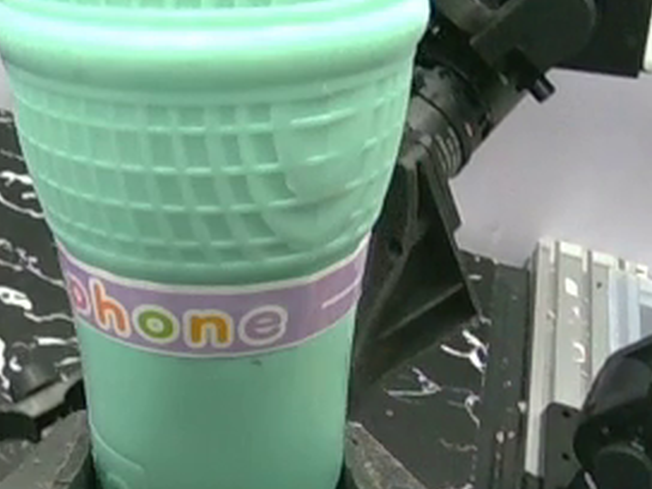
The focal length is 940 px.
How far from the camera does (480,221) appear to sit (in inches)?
33.90

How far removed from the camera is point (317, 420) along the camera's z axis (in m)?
0.111

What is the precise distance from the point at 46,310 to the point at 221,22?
0.614 metres

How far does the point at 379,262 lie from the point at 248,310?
307 millimetres

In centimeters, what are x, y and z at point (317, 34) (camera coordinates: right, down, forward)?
(-0.1, -1.8, 8.2)

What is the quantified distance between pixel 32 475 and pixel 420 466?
555 mm

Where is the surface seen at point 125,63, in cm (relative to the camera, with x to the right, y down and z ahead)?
(-1.7, -1.5, 8.1)

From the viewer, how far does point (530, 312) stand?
0.790 m

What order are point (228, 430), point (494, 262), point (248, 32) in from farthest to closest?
point (494, 262), point (228, 430), point (248, 32)

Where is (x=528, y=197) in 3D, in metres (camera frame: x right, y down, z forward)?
(0.172, -0.039, 0.836)

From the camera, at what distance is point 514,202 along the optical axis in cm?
84.2

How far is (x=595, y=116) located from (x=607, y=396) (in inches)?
11.70

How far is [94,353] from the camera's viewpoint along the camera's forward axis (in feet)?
0.347

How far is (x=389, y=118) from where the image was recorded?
3.74 inches

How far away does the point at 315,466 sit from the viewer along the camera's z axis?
0.114 m

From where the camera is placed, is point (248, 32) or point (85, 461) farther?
point (85, 461)

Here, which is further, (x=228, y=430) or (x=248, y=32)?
(x=228, y=430)

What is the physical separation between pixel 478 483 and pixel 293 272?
0.580m

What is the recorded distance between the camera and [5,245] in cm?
69.7

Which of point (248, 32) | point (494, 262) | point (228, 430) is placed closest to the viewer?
point (248, 32)

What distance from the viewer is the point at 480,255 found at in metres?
0.875
